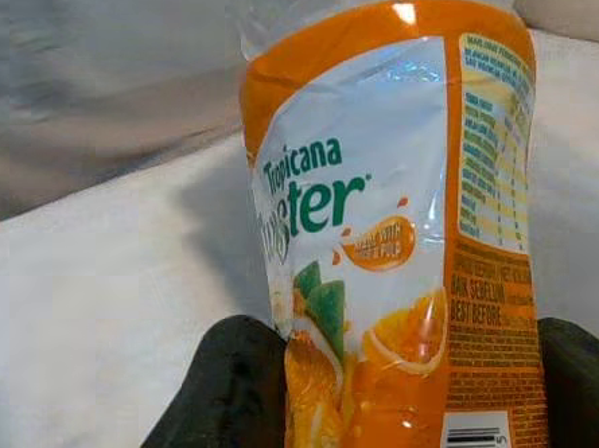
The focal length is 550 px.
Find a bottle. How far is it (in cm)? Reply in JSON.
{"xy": [396, 312], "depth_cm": 7.2}
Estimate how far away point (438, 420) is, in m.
0.070
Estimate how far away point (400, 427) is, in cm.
6.9
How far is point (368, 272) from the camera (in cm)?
7.4
